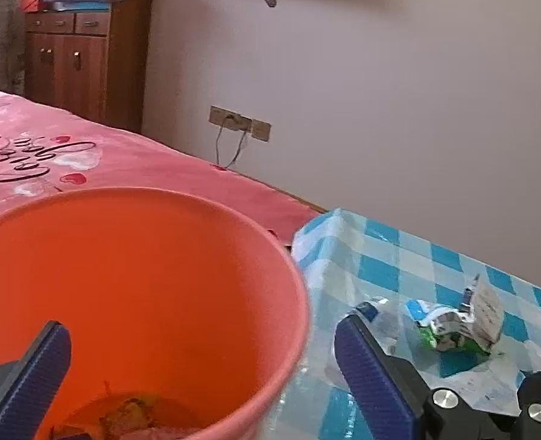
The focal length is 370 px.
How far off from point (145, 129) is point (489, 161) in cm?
184.5

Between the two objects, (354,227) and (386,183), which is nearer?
(354,227)

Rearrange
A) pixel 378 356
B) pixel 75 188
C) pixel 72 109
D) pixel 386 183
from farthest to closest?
1. pixel 72 109
2. pixel 386 183
3. pixel 75 188
4. pixel 378 356

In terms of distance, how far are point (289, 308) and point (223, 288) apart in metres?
0.082

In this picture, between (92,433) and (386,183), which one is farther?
(386,183)

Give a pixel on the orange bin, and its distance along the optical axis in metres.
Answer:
(111,349), 0.274 metres

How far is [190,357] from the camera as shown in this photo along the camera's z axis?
0.280 metres

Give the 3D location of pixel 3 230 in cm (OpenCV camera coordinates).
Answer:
(-17.5, 0.7, 19.9)

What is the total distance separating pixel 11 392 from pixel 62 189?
69.1 cm

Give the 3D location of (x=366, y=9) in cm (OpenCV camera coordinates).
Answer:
(43.0, -84.6, 131.3)

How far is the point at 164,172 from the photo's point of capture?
79.1 centimetres

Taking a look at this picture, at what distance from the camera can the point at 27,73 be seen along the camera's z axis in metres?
1.960

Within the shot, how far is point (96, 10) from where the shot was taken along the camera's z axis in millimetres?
1527

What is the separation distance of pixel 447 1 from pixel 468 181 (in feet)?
2.401

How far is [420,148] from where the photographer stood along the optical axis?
145.4cm

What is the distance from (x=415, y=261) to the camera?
503 millimetres

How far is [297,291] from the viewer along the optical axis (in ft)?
0.631

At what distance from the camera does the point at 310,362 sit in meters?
0.307
